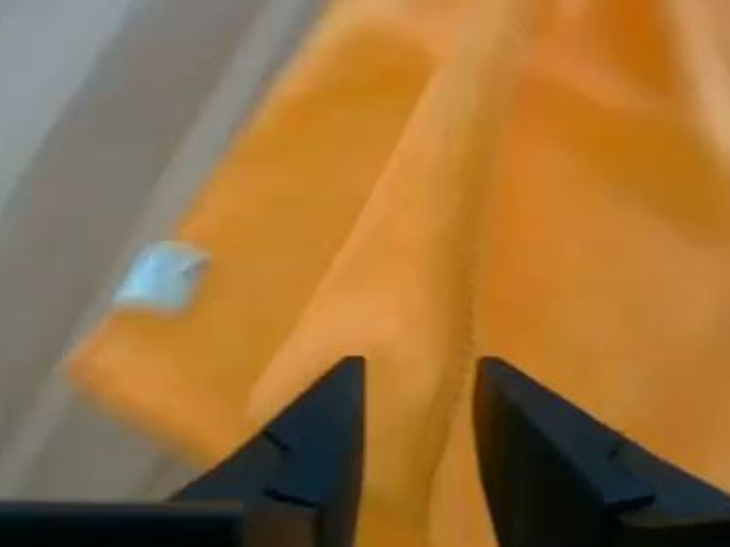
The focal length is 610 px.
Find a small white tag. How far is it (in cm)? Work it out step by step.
Location: (162, 277)
Endpoints: (126, 273), (200, 277)
Size in pixels = √((200 − 126)² + (277 − 273)²) = 74 px
Physical size ≈ 2.4 cm
Depth = focal length × physical size / size in pixels = 610 × 2.4 / 74 = 19.8 cm
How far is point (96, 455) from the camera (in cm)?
17.9
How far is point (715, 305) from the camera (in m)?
0.178
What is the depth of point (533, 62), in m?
0.201
